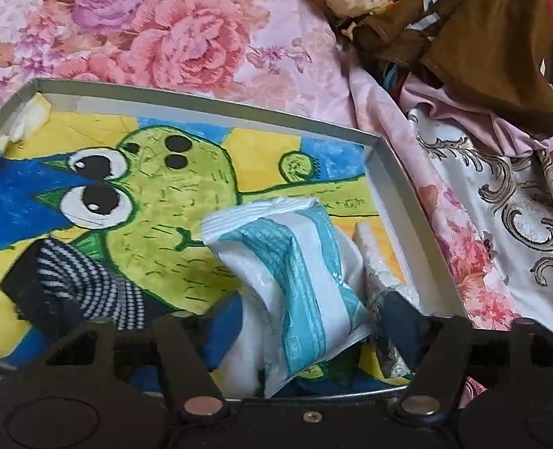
(1) Could you estimate how far the spot at pixel 59,67 is from the camera in centimetres?
Solution: The spot at pixel 59,67 sits about 30.2 centimetres away.
(2) Can you tell me whether the spot at pixel 207,13 or the spot at pixel 321,17 is closer to the camera?
Solution: That's the spot at pixel 207,13.
(3) I need to know: is the spot at pixel 269,42 nearer the camera than the spot at pixel 232,288 is? True or false?
Solution: False.
(4) depth from camera for the spot at pixel 513,261
[centimetres]
Solution: Around 29.4 centimetres.
(5) Compute the norm of the vector from the spot at pixel 59,67 to the spot at pixel 232,288. [centimetres]
Solution: It comes to 28.5 centimetres.
(6) What depth does the camera see the spot at pixel 531,211 at in centimetres?
Solution: That's 30.3 centimetres.
